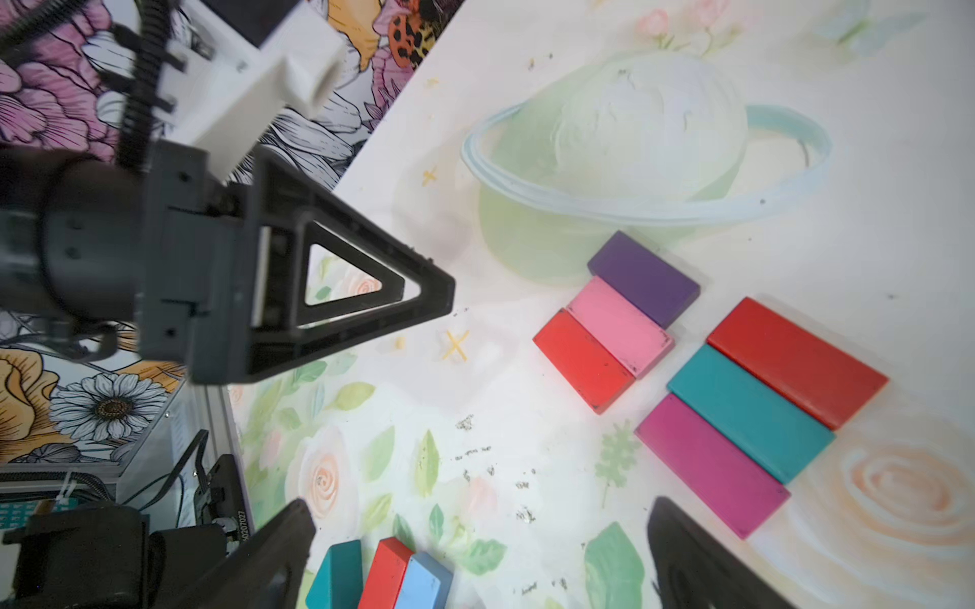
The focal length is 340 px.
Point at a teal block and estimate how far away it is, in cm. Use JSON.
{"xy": [780, 436], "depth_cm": 15.5}
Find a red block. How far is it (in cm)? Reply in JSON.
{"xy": [817, 377], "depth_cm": 15.4}
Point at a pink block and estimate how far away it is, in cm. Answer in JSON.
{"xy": [733, 485], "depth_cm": 15.8}
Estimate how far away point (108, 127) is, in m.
0.350
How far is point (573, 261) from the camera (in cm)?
24.7
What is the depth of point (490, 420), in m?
0.245
